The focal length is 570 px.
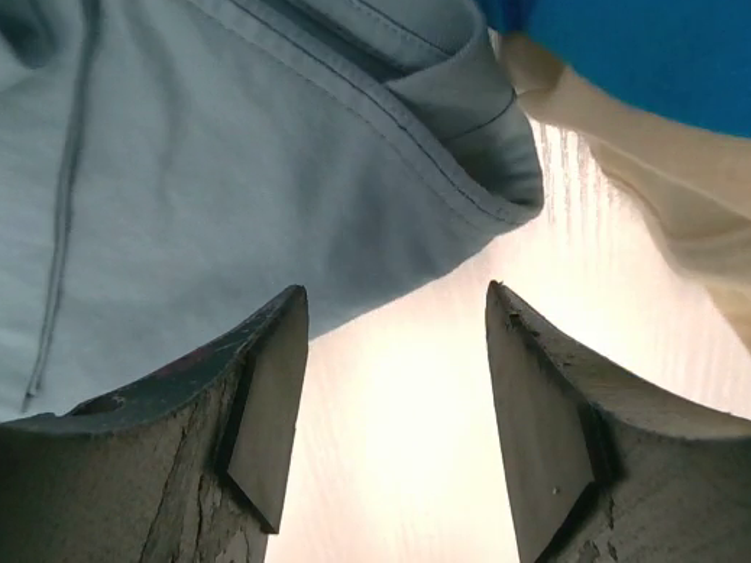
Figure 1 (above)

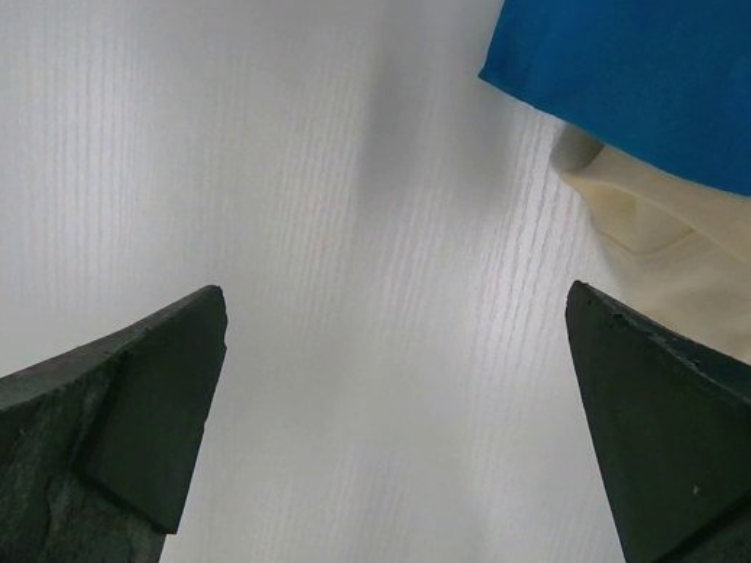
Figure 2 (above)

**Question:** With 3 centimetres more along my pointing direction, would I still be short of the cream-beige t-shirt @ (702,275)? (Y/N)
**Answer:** N

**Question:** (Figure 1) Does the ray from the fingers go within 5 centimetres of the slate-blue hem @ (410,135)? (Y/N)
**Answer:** Y

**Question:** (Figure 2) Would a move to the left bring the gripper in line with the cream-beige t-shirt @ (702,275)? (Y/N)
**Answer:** N

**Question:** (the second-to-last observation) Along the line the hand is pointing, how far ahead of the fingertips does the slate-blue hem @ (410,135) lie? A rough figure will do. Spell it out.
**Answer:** three centimetres

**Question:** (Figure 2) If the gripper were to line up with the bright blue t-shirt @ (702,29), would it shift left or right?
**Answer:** right

